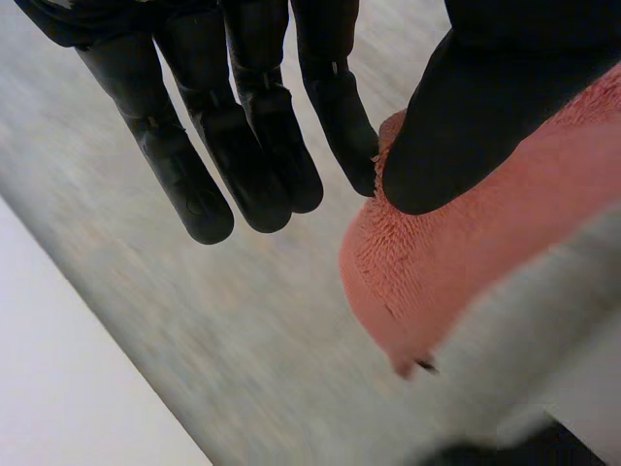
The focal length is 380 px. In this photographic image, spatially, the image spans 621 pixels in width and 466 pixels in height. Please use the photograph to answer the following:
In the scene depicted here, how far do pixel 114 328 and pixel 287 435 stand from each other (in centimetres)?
31.0

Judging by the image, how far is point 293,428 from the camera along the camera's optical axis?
0.545 meters

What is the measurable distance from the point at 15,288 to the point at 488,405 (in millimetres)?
698

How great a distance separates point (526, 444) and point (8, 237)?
0.728 m

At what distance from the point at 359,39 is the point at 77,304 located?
613 millimetres

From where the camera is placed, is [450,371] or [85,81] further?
[85,81]

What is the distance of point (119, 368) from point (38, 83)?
50.9 centimetres

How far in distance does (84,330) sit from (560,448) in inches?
23.94

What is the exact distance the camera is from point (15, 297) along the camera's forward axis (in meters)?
0.547

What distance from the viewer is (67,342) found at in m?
0.551

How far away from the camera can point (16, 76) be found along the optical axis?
661 mm

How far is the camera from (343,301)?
1.845ft

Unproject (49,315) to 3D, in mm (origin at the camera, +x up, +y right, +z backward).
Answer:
(-116, -388, -558)

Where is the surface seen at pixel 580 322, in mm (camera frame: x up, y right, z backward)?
(-121, 376, -527)

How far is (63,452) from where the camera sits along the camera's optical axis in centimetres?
47.5

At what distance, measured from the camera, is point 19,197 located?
631mm

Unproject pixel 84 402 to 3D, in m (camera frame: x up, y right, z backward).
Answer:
(-0.229, -0.312, -0.519)

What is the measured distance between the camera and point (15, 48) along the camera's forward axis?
668 millimetres

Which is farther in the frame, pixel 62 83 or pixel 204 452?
pixel 62 83

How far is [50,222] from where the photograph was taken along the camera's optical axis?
2.037 ft
